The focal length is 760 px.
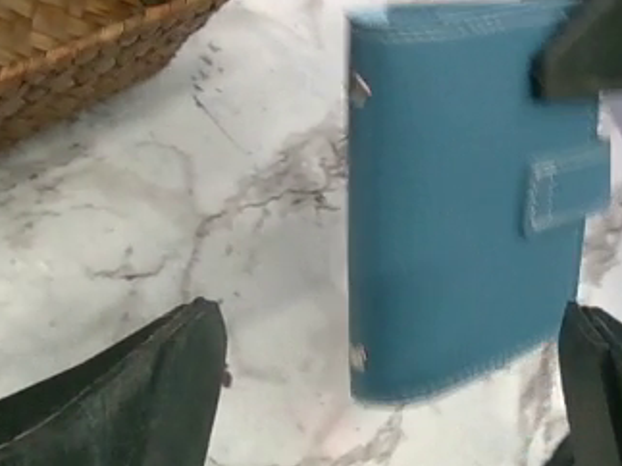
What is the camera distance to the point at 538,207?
0.653 ft

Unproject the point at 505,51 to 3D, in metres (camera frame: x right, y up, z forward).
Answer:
(0.047, 0.044, 0.177)

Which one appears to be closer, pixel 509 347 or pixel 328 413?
pixel 509 347

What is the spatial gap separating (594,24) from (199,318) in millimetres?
122

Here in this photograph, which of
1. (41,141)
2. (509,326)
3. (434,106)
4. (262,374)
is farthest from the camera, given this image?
(262,374)

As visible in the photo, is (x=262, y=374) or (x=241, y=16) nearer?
(x=262, y=374)

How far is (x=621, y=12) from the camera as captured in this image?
185 mm

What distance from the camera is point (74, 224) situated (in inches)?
11.44

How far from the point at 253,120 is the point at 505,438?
21.2cm

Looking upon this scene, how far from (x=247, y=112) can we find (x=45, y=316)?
0.136m

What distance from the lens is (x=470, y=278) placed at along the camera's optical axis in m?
0.196

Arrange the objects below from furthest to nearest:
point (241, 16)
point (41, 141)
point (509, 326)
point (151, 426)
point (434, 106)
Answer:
point (241, 16) > point (41, 141) > point (509, 326) > point (434, 106) > point (151, 426)

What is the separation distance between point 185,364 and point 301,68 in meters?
0.282

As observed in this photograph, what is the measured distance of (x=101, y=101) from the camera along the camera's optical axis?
31.4 cm

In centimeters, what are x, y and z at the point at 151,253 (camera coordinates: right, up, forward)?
(-6.1, -0.8, 30.6)

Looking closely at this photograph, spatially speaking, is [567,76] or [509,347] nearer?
[567,76]

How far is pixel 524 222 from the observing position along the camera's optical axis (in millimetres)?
199

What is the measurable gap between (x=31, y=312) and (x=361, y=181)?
0.473ft

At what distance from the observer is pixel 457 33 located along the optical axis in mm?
170

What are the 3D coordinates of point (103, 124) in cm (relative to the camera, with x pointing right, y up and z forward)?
(-8.1, 4.3, 31.2)

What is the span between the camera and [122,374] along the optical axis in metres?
0.111

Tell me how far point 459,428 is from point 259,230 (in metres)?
0.144

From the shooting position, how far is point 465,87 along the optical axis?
17.5 centimetres
